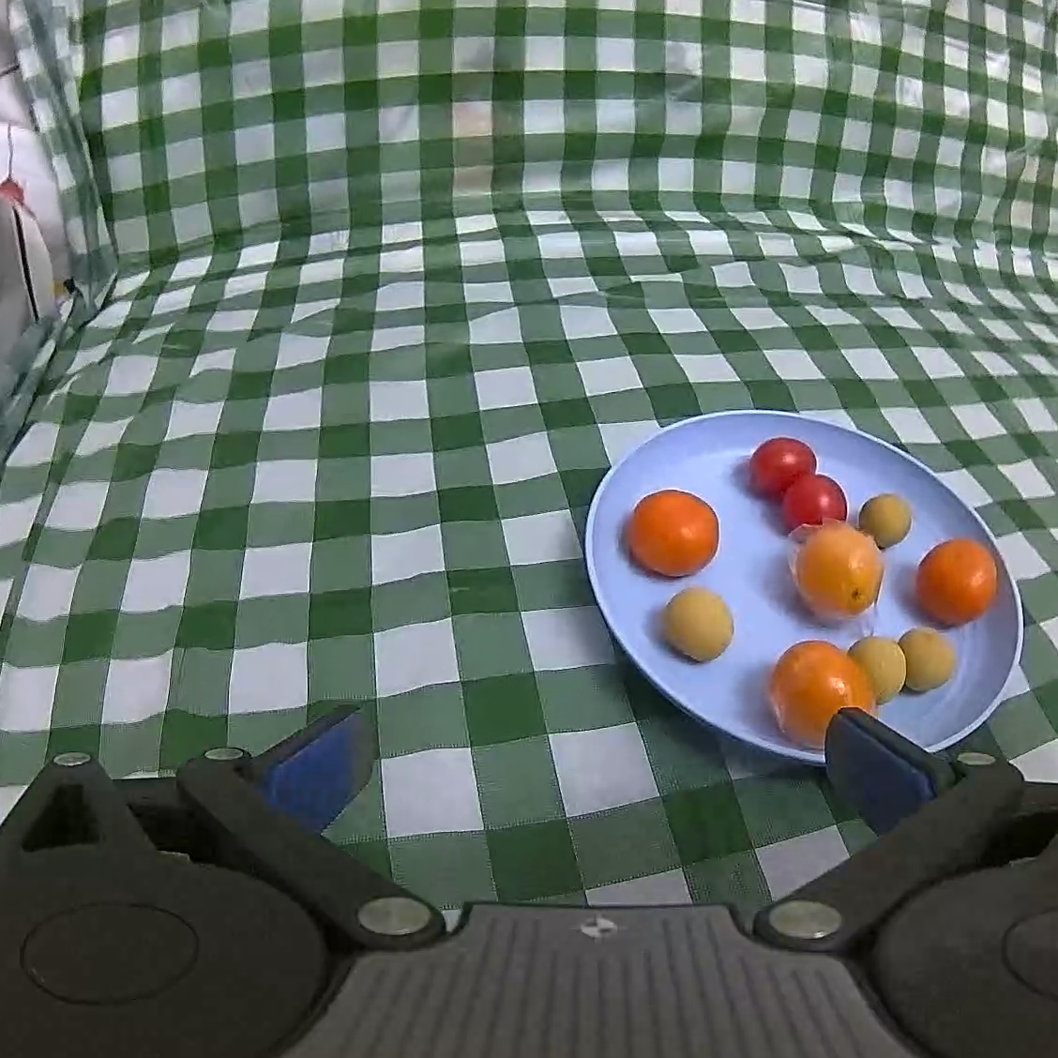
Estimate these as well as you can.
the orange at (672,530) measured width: 39mm
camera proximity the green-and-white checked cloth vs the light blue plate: the light blue plate
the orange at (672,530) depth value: 290mm
